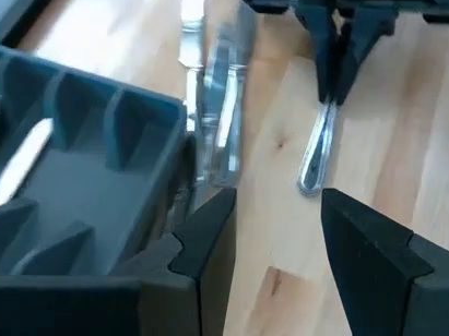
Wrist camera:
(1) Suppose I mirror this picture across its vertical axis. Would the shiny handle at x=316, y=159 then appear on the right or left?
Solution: Left
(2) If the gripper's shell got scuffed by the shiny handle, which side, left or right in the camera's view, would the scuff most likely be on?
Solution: Right
